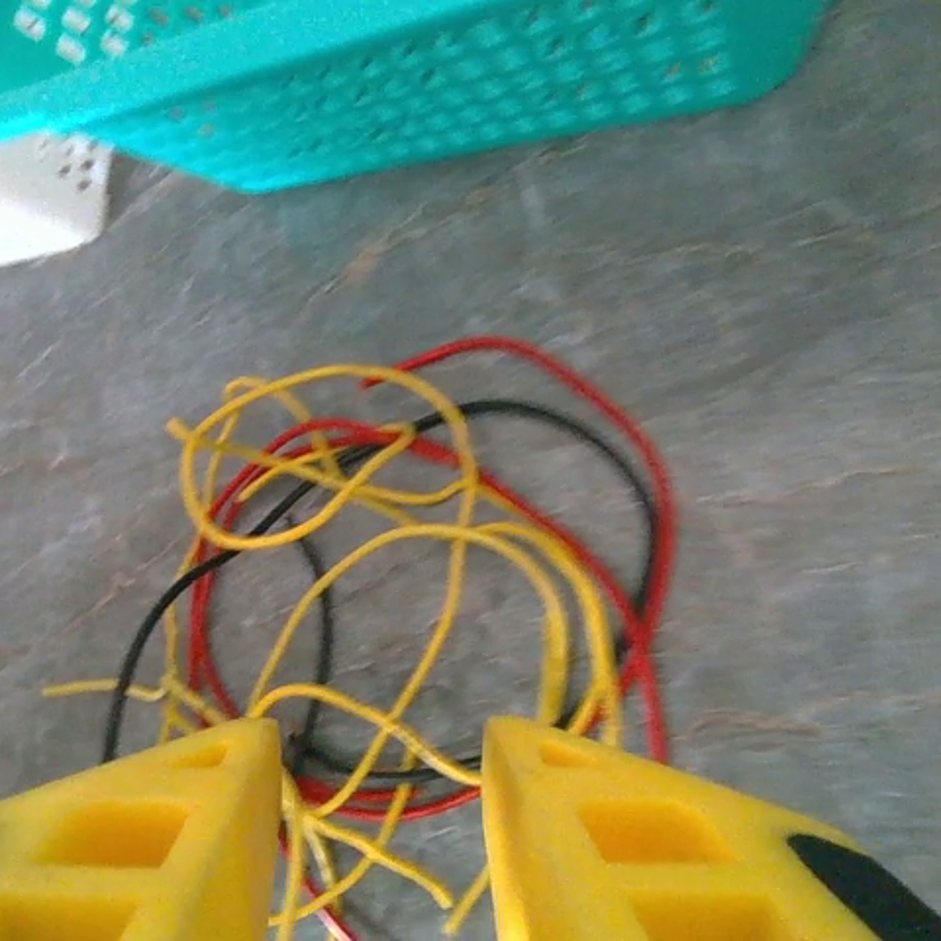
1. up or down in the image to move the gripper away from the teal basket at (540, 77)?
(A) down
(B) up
(A) down
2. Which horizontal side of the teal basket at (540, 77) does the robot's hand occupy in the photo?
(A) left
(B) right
(A) left
